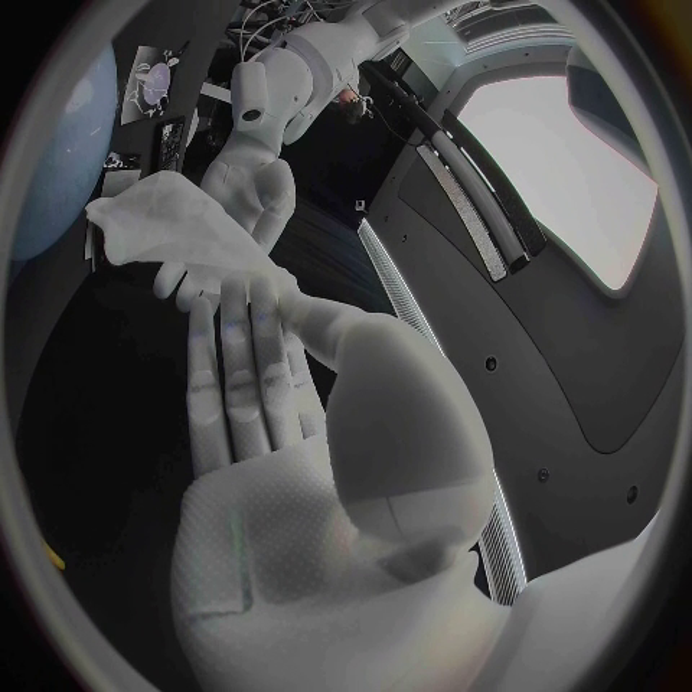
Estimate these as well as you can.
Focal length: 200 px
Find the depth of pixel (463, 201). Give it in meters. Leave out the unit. 0.343
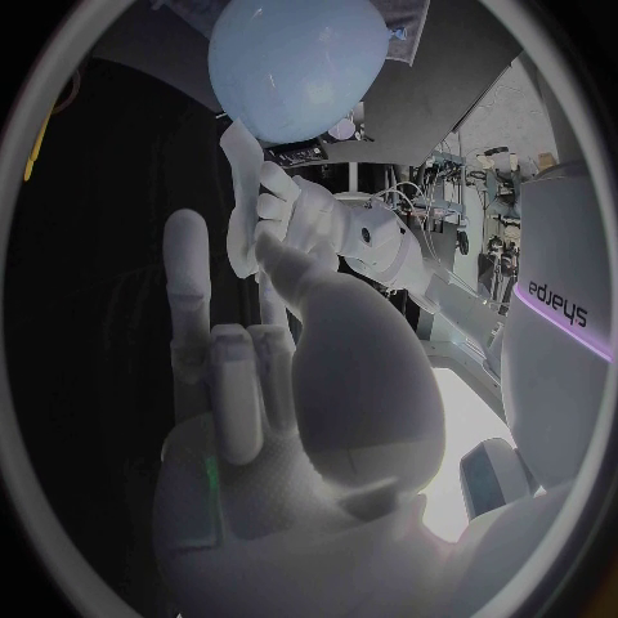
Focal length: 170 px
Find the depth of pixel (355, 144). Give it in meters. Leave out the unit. 0.464
